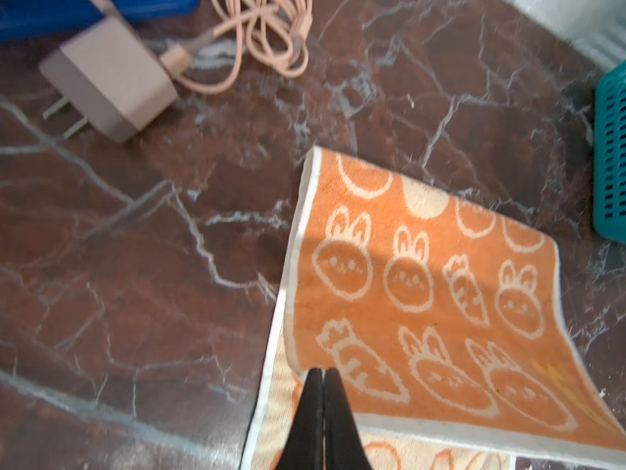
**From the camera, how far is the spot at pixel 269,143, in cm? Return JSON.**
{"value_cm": 19.5}

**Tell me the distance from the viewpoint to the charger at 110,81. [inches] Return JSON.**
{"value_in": 5.6}

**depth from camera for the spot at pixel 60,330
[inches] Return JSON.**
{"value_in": 6.0}

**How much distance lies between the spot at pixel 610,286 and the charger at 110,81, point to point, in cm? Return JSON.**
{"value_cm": 52.6}

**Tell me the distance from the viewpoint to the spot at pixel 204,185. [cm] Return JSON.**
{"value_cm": 18.0}

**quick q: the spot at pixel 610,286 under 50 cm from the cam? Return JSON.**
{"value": true}

